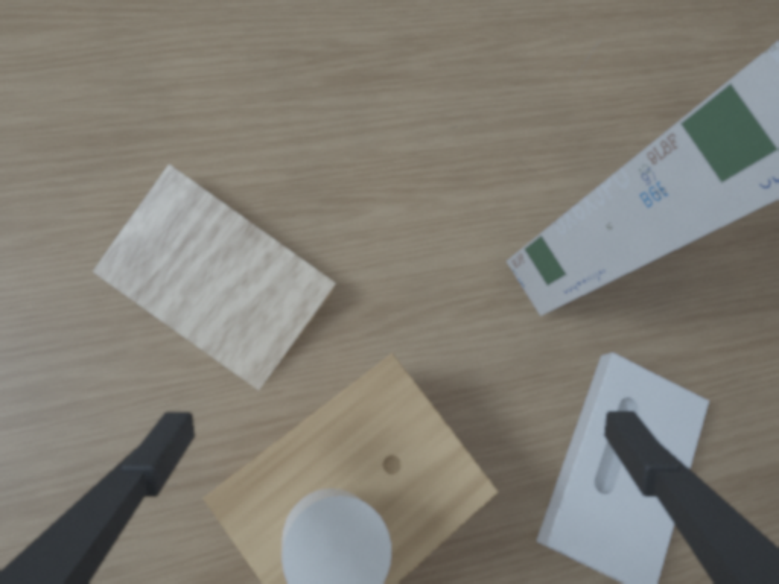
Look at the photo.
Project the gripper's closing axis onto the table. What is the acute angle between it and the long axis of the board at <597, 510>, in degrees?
approx. 65 degrees
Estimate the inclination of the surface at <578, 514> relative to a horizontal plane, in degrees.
approx. 0 degrees
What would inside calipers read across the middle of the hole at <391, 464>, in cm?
approx. 0.6 cm
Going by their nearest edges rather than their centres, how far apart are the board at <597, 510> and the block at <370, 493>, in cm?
approx. 3.9 cm
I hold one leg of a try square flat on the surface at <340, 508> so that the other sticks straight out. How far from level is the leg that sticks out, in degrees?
approx. 90 degrees
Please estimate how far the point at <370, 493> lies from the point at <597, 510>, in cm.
approx. 10.6 cm
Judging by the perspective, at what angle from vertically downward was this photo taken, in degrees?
approx. 17 degrees
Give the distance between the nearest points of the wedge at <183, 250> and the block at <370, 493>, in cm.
approx. 2.1 cm
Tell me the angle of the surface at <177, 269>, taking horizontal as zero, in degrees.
approx. 17 degrees
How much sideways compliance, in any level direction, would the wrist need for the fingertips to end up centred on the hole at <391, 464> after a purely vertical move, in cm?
approx. 1.5 cm
